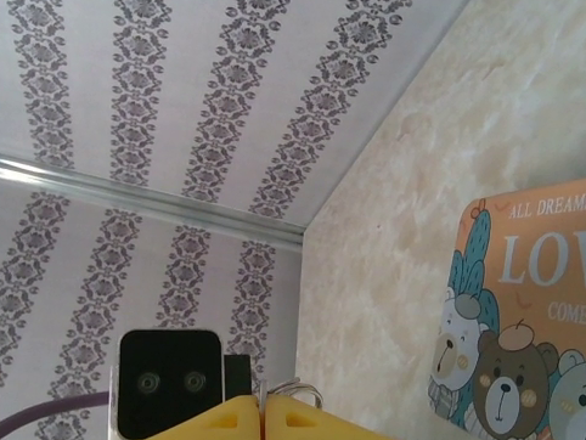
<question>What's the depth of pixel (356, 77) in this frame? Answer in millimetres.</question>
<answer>661 mm.</answer>
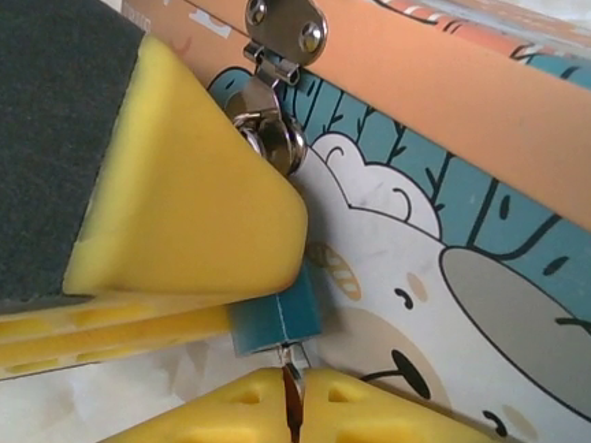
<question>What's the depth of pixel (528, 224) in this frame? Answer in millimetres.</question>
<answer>66 mm.</answer>
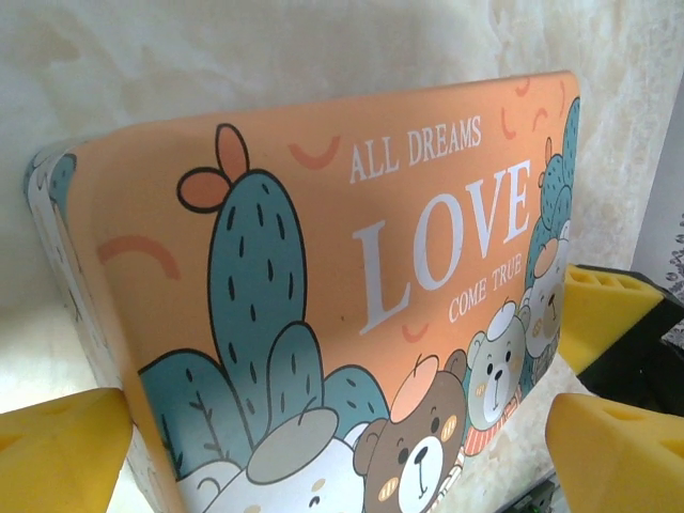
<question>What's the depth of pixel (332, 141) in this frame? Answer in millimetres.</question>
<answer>78 mm.</answer>
